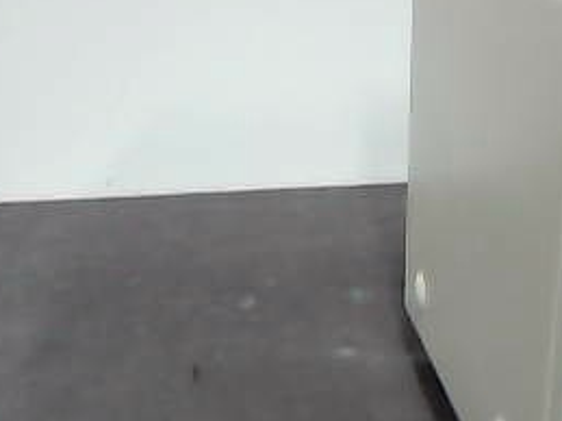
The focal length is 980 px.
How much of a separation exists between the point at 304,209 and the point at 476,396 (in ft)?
1.17

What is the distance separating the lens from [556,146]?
0.852 ft

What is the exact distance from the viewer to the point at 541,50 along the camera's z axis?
0.27 meters

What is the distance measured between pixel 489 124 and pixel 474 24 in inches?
1.41

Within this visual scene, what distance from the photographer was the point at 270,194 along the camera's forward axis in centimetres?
73.0

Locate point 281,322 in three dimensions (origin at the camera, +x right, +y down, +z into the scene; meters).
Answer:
(0.000, 0.061, 0.531)

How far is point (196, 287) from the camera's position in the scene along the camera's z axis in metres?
0.57

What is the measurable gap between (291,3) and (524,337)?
43.8cm

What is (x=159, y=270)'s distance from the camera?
1.969 feet

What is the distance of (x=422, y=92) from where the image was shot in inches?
16.57

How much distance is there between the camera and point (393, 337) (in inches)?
20.09

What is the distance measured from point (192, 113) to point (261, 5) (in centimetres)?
8.9

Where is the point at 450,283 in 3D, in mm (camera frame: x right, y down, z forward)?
(67, 29, 389)

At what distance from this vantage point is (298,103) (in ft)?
2.33

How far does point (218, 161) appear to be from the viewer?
726 millimetres

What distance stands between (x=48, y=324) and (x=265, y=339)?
0.12 meters

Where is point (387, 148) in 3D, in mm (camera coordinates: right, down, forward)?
(78, -45, 727)

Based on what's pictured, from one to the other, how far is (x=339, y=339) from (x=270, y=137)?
24.5cm
